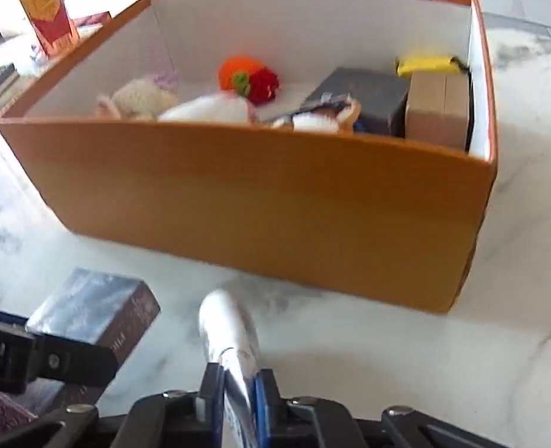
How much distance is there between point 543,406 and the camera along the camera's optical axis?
197 mm

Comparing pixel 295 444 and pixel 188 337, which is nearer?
pixel 295 444

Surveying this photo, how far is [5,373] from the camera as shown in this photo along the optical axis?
111mm

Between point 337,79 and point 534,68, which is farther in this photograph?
point 534,68

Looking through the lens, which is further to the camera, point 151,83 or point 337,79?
point 337,79

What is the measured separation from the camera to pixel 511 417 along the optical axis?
0.197 metres

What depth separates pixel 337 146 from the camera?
7.06 inches

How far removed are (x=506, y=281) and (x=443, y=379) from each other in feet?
0.264

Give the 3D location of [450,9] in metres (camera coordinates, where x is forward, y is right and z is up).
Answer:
(0.301, 0.138, 0.170)

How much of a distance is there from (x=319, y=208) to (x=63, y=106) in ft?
0.756

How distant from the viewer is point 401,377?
0.732 feet

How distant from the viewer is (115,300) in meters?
0.195

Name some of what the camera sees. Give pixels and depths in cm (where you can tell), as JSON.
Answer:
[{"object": "white tube", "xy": [227, 328]}, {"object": "red carton", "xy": [47, 13], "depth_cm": 56.0}]

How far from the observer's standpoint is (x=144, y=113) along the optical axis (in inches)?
12.09

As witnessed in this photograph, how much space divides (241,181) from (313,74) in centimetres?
21.9

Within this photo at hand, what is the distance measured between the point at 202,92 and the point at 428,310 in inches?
12.01

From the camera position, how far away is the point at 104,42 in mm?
344

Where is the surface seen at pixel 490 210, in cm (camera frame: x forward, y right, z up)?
(29.2, 15.4, 1.2)
